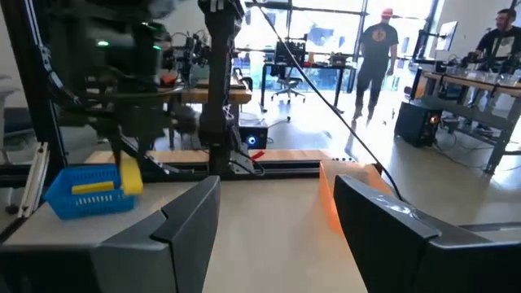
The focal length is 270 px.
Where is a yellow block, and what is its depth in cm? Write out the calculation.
Location: (129, 169)
Edge pixels: (121, 176), (140, 174)
Size in the image = sqrt((140 - 121)**2 + (176 - 174)**2) = 19 px
True size ~ 2.7 cm
Distance from the camera = focal length * true size / size in the image = 270 * 2.7 / 19 = 38.4 cm
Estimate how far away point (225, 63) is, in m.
0.55
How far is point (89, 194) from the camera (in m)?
0.48
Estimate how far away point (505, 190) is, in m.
2.25
